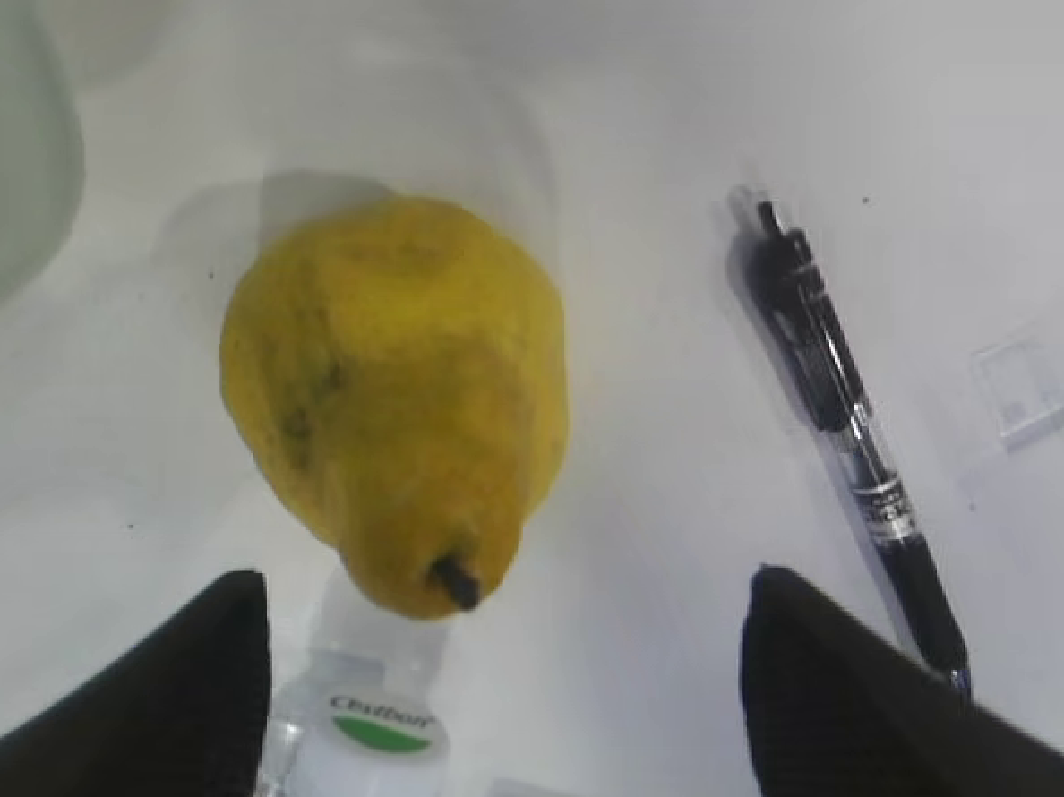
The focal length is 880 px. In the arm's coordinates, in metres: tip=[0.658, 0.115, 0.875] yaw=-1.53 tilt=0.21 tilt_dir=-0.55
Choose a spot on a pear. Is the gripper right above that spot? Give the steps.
Pear: pixel (393, 394)
Spot straight below the gripper: (498, 600)
Gap right in the image ~ -0.015 m
Gap up in the image ~ 0.029 m
Image right, in the arm's axes = (cos(yaw), sin(yaw)) = (cos(-1.53), sin(-1.53)) = (0.041, -0.999)
Image up, in the arm's axes = (-sin(yaw), cos(yaw)) = (0.999, 0.041)
Move = gap right * image right + gap up * image up = -0.015 * (0.041, -0.999) + 0.029 * (0.999, 0.041) = (0.028, 0.016) m
Target = tip + move = (0.658, 0.115) + (0.028, 0.016) = (0.686, 0.131) m
Length of the move = sqrt(0.028**2 + 0.016**2) = 0.032 m
Lined up (within 0.02 m)? 0.032 >= 0.02, so no
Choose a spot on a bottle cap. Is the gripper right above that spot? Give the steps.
Bottle cap: pixel (375, 751)
Spot straight below the gripper: (498, 600)
Gap right in the image ~ -0.020 m
Gap up in the image ~ -0.053 m
Image right, in the arm's axes = (cos(yaw), sin(yaw)) = (cos(-1.53), sin(-1.53)) = (0.041, -0.999)
Image up, in the arm's axes = (-sin(yaw), cos(yaw)) = (0.999, 0.041)
Move = gap right * image right + gap up * image up = -0.020 * (0.041, -0.999) + (-0.053) * (0.999, 0.041) = (-0.054, 0.018) m
Target = tip + move = (0.658, 0.115) + (-0.054, 0.018) = (0.604, 0.133) m
Length of the move = sqrt((-0.054)**2 + 0.018**2) = 0.057 m
Lined up (within 0.02 m)? 0.057 >= 0.02, so no
